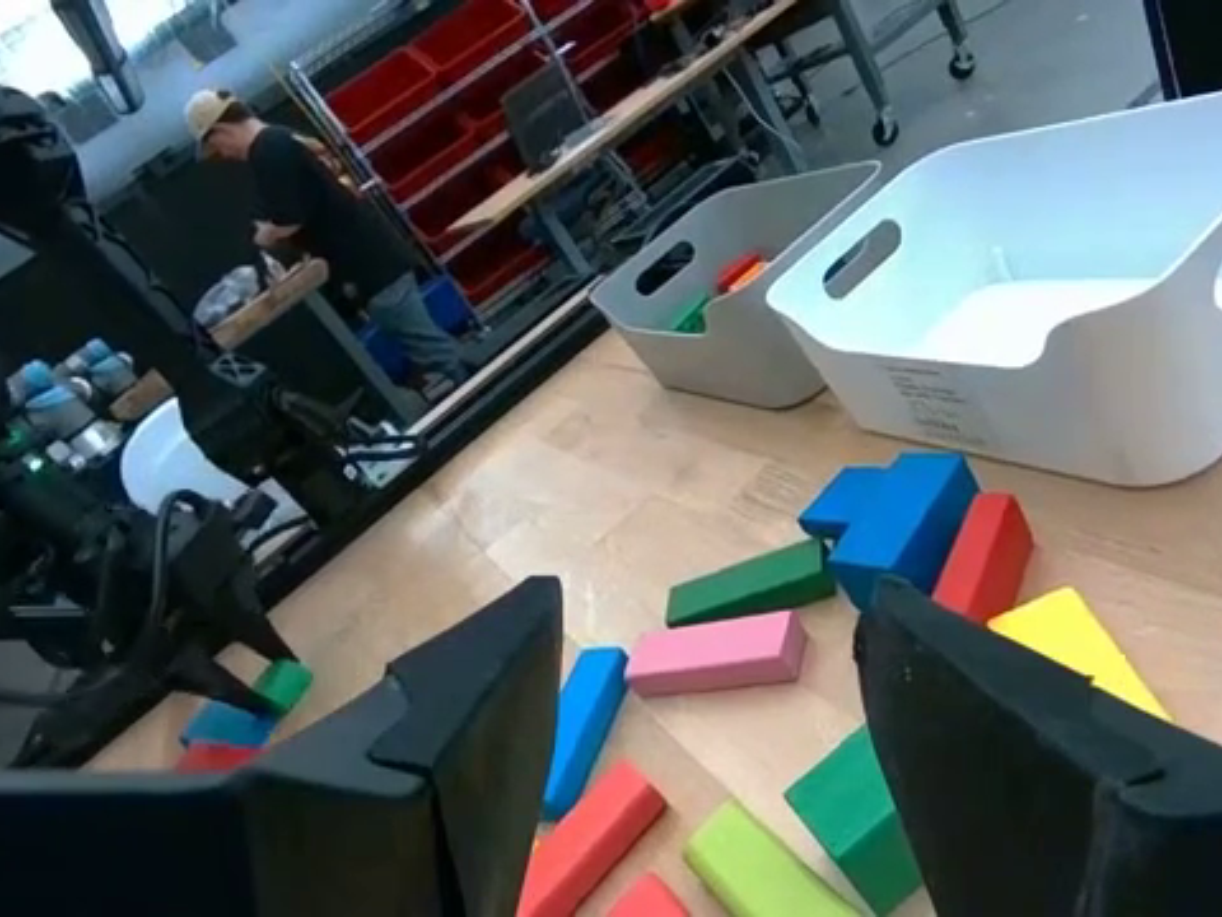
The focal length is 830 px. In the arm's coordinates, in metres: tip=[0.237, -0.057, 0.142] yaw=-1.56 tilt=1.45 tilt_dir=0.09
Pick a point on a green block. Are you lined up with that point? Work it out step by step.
Green block: at (836, 798)
Going straight down, the gripper lands: below the image
Gap right in the image ≈ -0.034 m
Gap up in the image ≈ 0.072 m
Image right, in the arm's axes = (cos(yaw), sin(yaw)) = (cos(-1.56), sin(-1.56)) = (0.011, -1.000)
Image up, in the arm's axes = (-sin(yaw), cos(yaw)) = (1.000, 0.011)
Move = gap right · image right + gap up · image up = -0.034 · (0.011, -1.000) + 0.072 · (1.000, 0.011) = (0.072, 0.035) m
Goal = tip + move = (0.237, -0.057) + (0.072, 0.035) = (0.309, -0.022) m
Distance to move = √(0.072² + 0.035²) = 0.080 m
Lined up (within 0.02 m)? 0.080 ≥ 0.02, so no
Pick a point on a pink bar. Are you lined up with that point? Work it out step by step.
Pink bar: at (729, 653)
Going straight down, the gripper lands: below the image
Gap right in the image ≈ -0.066 m
Gap up in the image ≈ 0.163 m
Image right, in the arm's axes = (cos(yaw), sin(yaw)) = (cos(-1.56), sin(-1.56)) = (0.011, -1.000)
Image up, in the arm's axes = (-sin(yaw), cos(yaw)) = (1.000, 0.011)
Move = gap right · image right + gap up · image up = -0.066 · (0.011, -1.000) + 0.163 · (1.000, 0.011) = (0.162, 0.068) m
Goal = tip + move = (0.237, -0.057) + (0.162, 0.068) = (0.399, 0.011) m
Distance to move = √(0.162² + 0.068²) = 0.176 m
Lined up (within 0.02 m)? 0.176 ≥ 0.02, so no
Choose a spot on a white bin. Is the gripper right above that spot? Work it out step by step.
White bin: at (961, 329)
Going straight down, the gripper lands: below the image
Gap right in the image ≈ 0.088 m
Gap up in the image ≈ 0.324 m
Image right, in the arm's axes = (cos(yaw), sin(yaw)) = (cos(-1.56), sin(-1.56)) = (0.011, -1.000)
Image up, in the arm's axes = (-sin(yaw), cos(yaw)) = (1.000, 0.011)
Move = gap right · image right + gap up · image up = 0.088 · (0.011, -1.000) + 0.324 · (1.000, 0.011) = (0.325, -0.084) m
Goal = tip + move = (0.237, -0.057) + (0.325, -0.084) = (0.562, -0.141) m
Distance to move = √(0.325² + (-0.084)²) = 0.336 m
Lined up (within 0.02 m)? 0.336 ≥ 0.02, so no
